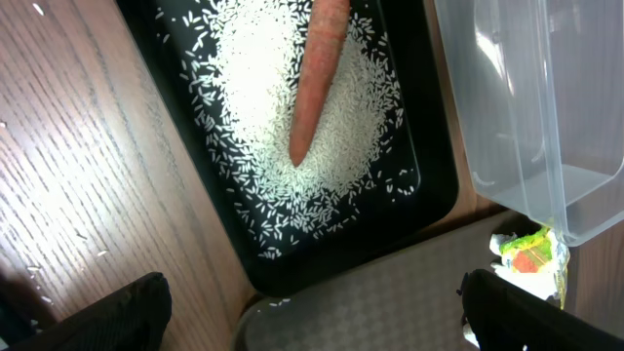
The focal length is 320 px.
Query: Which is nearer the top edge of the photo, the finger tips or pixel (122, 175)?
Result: Pixel (122, 175).
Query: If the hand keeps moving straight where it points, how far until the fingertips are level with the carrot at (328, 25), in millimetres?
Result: 167
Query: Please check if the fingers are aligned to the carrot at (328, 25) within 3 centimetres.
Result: Nope.
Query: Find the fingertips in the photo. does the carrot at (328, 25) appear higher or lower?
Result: Higher.
